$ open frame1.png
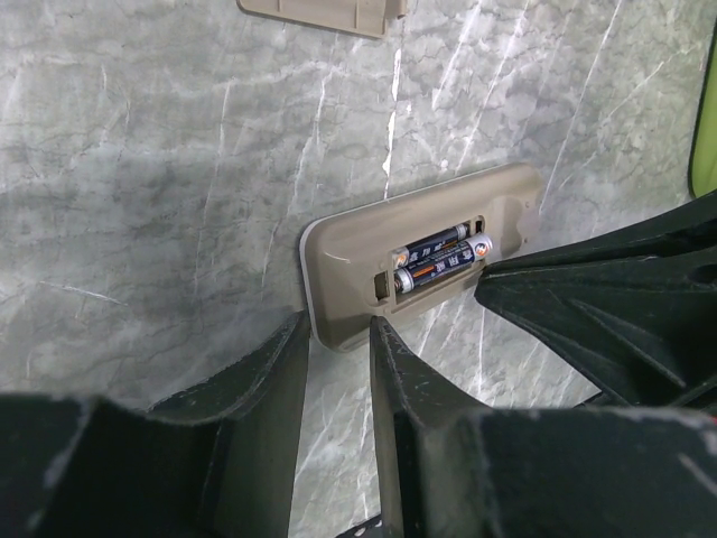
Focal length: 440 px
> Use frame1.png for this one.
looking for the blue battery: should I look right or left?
right
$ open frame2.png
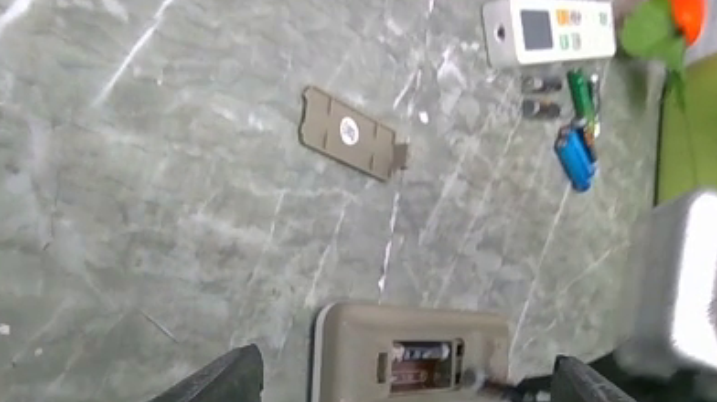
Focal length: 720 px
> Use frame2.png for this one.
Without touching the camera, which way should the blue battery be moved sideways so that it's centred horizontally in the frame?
left
